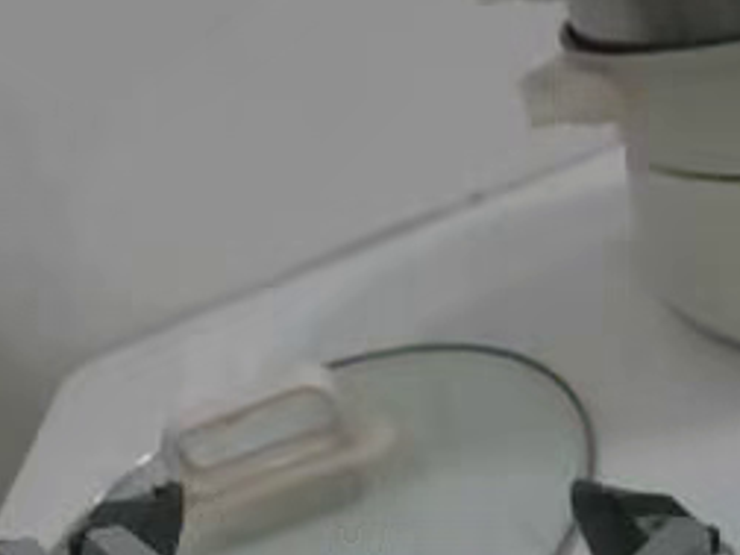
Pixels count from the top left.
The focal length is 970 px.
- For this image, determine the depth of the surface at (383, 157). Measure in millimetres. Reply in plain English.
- It's roughly 759 millimeters from the lens.
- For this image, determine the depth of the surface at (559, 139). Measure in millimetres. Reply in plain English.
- It's roughly 763 millimeters from the lens.
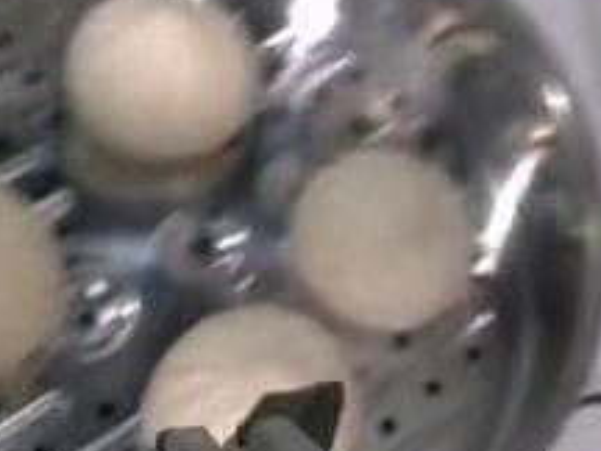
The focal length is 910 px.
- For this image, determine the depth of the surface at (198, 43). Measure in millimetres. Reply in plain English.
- It's roughly 373 millimeters from the lens.
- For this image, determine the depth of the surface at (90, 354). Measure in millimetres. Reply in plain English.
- It's roughly 351 millimeters from the lens.
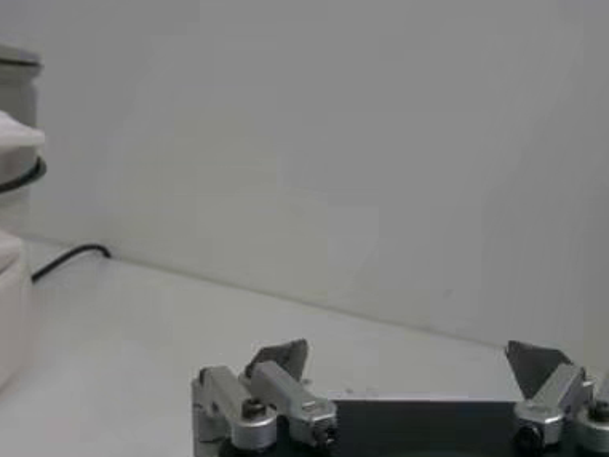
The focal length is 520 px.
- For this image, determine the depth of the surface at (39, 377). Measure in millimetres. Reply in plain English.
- It's roughly 422 millimeters from the lens.
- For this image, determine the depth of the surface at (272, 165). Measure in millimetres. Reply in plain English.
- It's roughly 574 millimeters from the lens.
